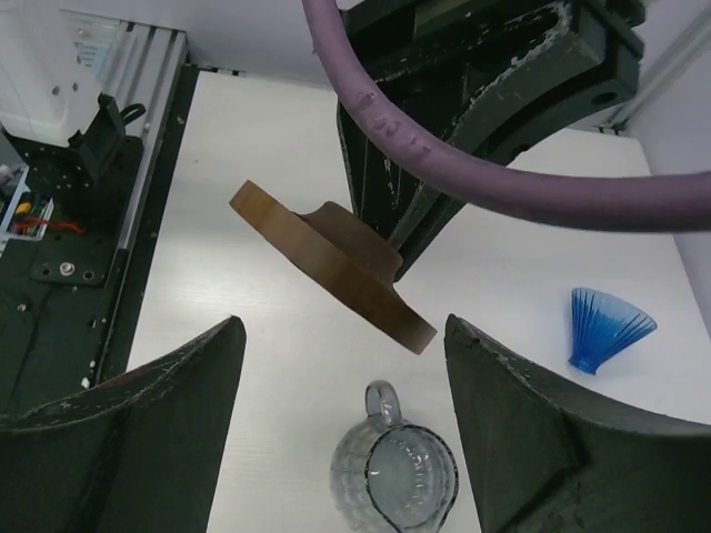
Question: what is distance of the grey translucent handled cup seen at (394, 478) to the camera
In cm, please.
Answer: Looks like 42.0 centimetres.

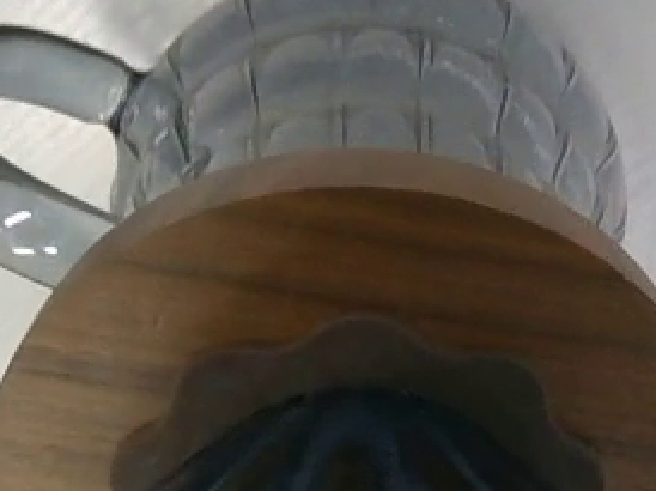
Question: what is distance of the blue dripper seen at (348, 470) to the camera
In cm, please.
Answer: Looks like 9.2 centimetres.

